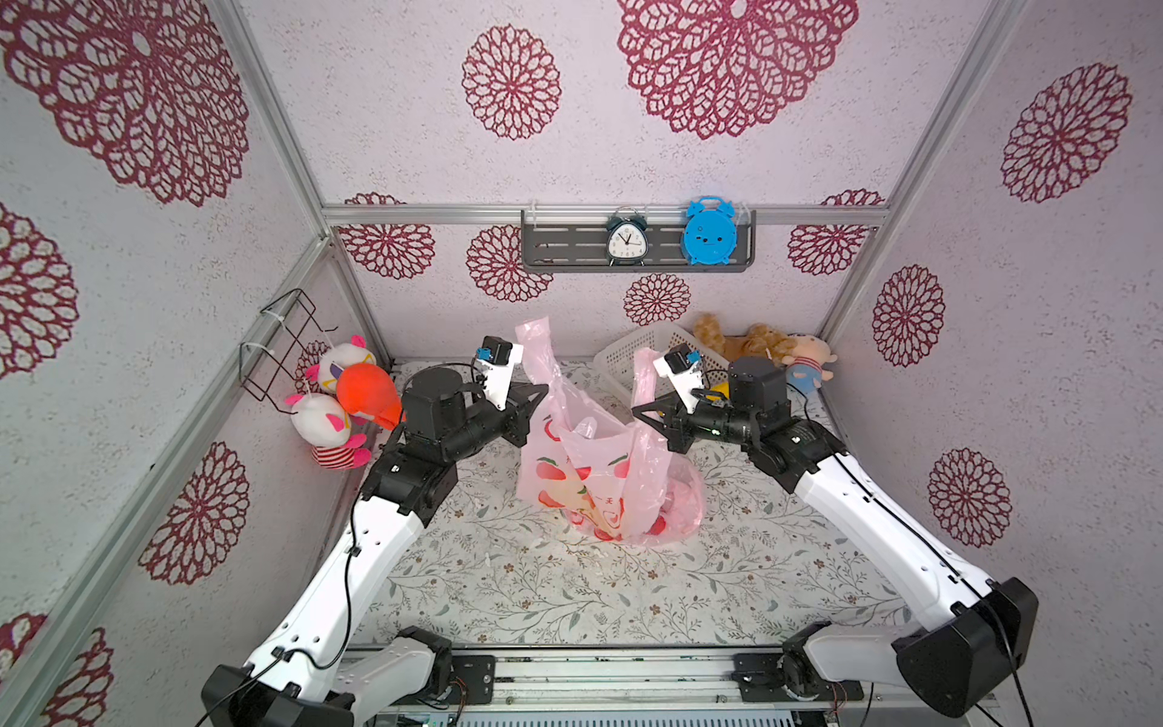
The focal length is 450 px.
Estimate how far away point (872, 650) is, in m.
0.534
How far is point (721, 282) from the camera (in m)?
1.108
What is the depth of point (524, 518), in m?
0.948
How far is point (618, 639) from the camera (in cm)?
80.0
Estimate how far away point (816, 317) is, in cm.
117.6
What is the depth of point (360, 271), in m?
1.064
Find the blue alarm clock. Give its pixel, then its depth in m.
(710, 231), 0.915 m
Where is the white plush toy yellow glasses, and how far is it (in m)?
(337, 357), 0.972 m
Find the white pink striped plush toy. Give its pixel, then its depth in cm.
(319, 420), 83.9 cm
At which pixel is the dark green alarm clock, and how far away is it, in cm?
(627, 242), 91.8 cm
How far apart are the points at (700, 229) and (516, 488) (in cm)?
62.4
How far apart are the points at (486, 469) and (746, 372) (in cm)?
65.6
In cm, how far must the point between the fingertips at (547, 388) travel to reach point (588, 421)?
8.5
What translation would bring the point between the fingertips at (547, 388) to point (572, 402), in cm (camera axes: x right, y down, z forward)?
3.7, 2.1, 7.4
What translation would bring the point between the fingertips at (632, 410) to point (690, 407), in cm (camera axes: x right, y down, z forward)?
7.3, -0.5, -7.1
